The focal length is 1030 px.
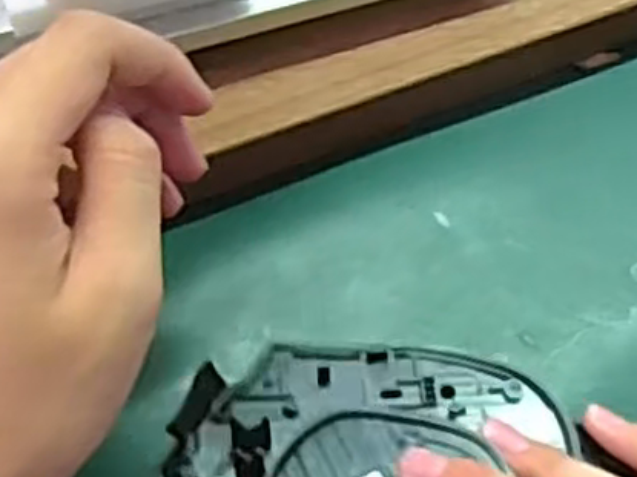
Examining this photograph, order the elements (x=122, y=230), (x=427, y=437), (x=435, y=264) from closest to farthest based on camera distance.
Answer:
(x=122, y=230) → (x=427, y=437) → (x=435, y=264)

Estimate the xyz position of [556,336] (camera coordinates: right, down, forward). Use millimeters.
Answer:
(80, 33, 347)

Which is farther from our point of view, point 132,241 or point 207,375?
point 207,375

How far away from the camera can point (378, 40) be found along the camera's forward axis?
0.387 metres

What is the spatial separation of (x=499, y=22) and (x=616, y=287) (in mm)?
110

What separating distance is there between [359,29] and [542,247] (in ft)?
0.347

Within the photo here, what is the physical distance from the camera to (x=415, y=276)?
35.8 centimetres

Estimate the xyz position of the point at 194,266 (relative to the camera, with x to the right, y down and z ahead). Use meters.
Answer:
(-0.042, 0.009, 0.352)

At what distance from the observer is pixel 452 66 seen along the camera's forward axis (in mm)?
384

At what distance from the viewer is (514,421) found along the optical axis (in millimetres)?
320

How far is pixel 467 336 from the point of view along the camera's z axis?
1.128 feet

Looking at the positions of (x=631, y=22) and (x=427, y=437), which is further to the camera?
(x=631, y=22)

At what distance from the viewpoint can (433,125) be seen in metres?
0.392

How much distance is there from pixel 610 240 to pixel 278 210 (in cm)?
12.1

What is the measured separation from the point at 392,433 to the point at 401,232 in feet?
0.269

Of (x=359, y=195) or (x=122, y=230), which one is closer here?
(x=122, y=230)

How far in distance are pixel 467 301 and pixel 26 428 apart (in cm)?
16.0

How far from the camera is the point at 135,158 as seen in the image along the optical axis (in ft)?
0.838

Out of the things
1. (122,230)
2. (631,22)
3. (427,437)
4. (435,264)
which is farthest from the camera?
(631,22)

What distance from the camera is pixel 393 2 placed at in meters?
0.385

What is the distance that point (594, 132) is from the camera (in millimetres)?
395

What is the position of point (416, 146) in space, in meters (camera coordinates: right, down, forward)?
(0.037, -0.035, 0.388)

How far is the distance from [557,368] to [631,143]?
105mm
